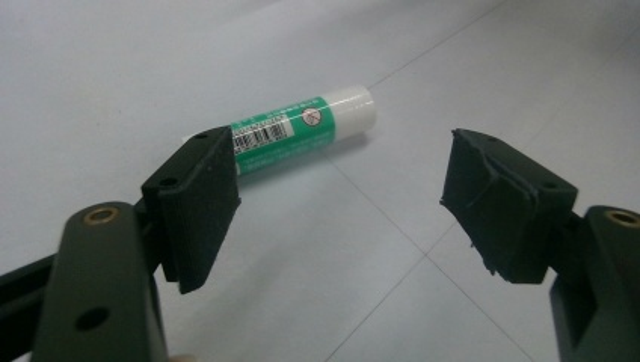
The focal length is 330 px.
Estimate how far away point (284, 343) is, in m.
0.131
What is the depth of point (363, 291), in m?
0.145
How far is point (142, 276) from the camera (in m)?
0.060
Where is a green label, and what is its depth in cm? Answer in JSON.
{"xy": [281, 133], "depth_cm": 15.5}
